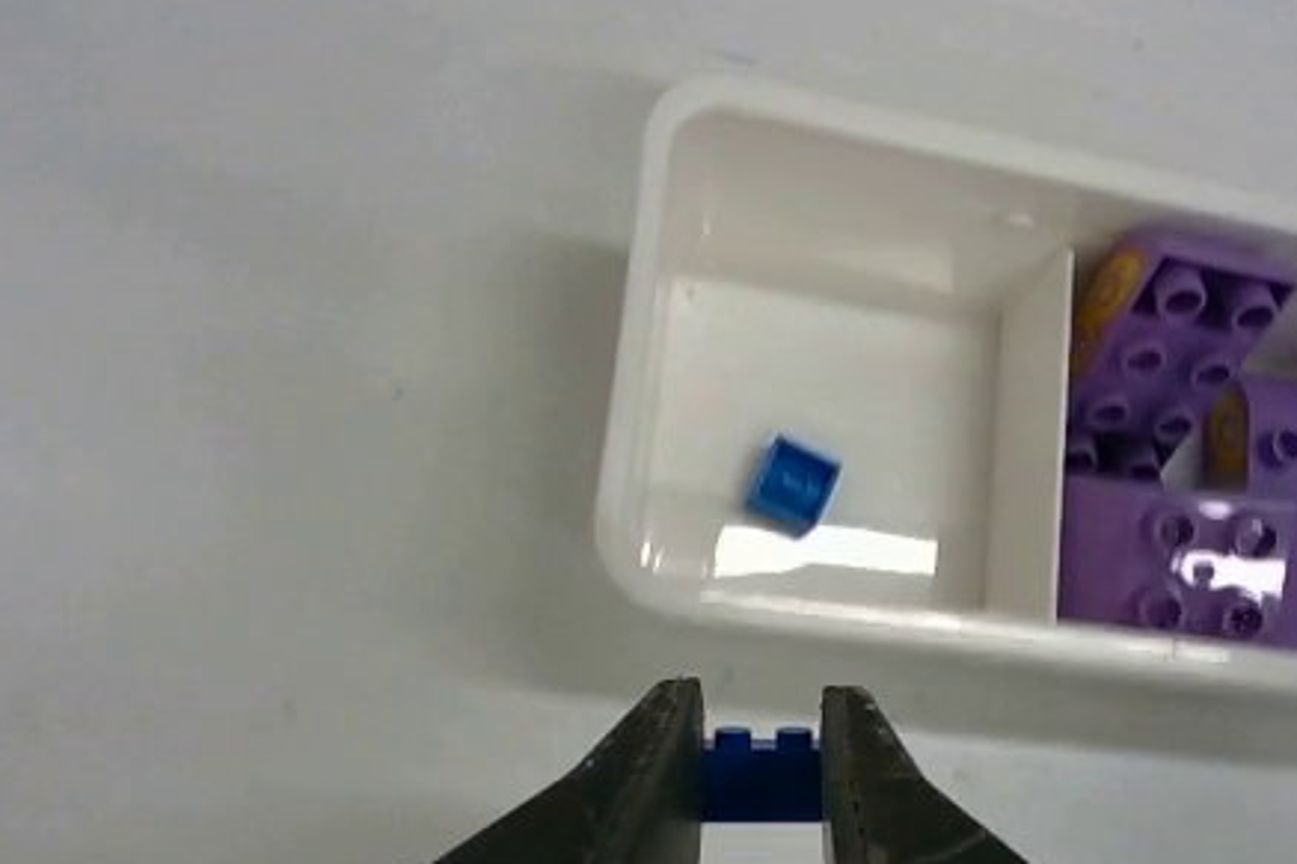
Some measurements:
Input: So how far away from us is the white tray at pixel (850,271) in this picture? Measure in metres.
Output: The range from the camera to the white tray at pixel (850,271) is 0.256 m.
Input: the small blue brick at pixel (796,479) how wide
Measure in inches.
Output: Measured across, the small blue brick at pixel (796,479) comes to 0.6 in.
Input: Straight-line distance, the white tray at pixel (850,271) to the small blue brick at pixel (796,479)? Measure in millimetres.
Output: The real-world distance between the white tray at pixel (850,271) and the small blue brick at pixel (796,479) is approximately 48 mm.
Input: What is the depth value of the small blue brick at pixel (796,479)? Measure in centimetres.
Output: The small blue brick at pixel (796,479) has a depth from the camera of 25.2 cm.
